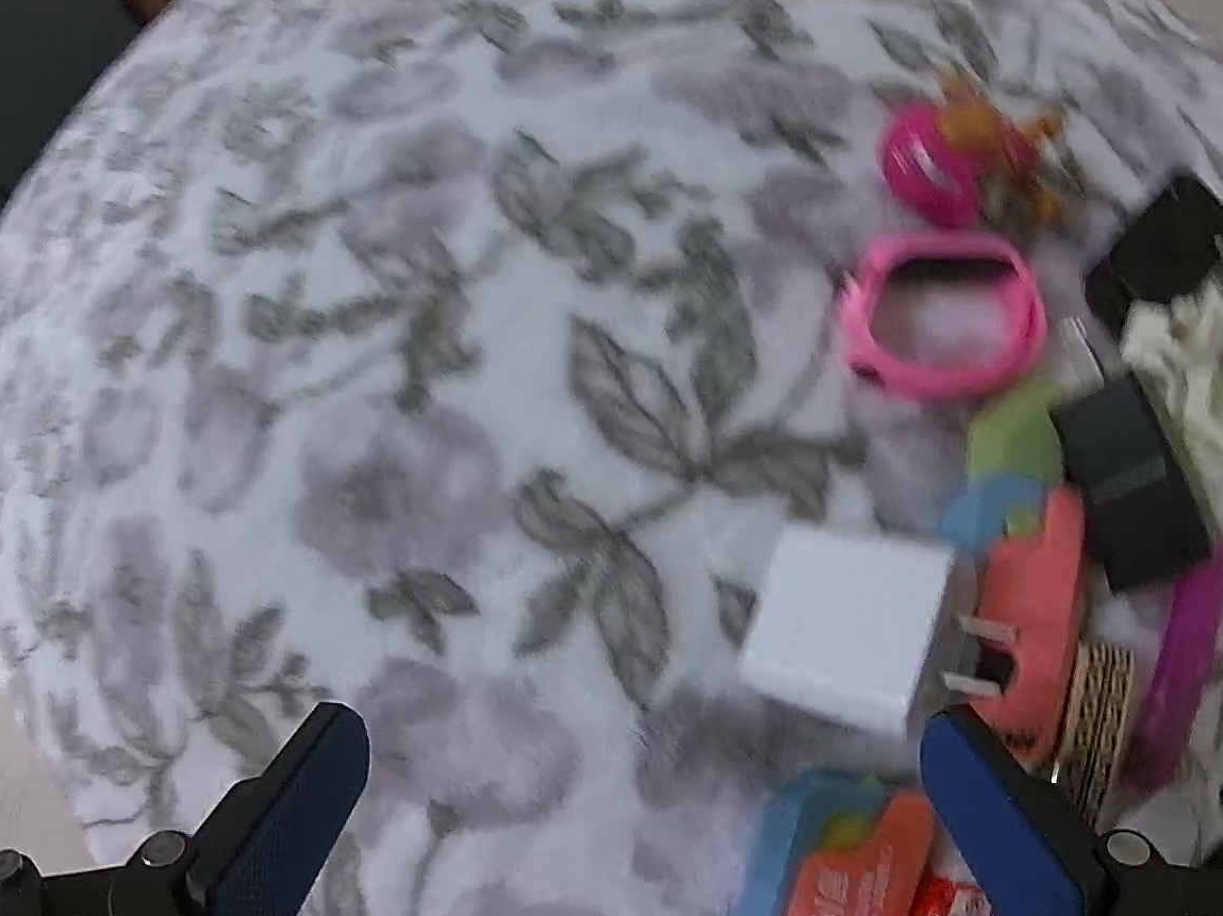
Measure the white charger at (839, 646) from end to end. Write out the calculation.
Real size ≈ 4.0 cm
Edges: (818, 716), (874, 536)
Size in the image = √((874 - 818)² + (716 - 536)²) = 189 px
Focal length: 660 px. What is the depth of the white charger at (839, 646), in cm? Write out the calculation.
Depth = focal length · real size / size in the image = 660 · 4.0 / 189 = 14.0 cm
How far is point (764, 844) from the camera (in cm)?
14.0
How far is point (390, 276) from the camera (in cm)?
20.5
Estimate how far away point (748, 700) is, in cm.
16.1
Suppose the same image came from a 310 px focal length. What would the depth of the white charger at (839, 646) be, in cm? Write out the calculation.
Depth = focal length · real size / size in the image = 310 · 4.0 / 189 = 6.6 cm
